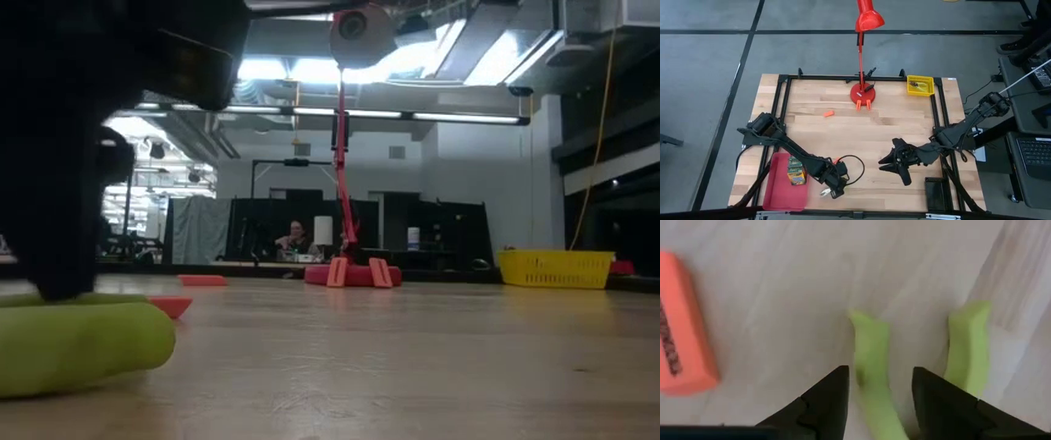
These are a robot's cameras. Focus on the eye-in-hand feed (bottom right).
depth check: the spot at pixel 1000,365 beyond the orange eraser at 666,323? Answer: yes
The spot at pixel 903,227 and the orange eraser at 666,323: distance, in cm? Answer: 10.9 cm
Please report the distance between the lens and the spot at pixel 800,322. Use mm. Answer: 117 mm
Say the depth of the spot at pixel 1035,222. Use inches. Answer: 5.3 in
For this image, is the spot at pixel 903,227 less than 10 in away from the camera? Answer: yes
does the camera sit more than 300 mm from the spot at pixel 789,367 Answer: no
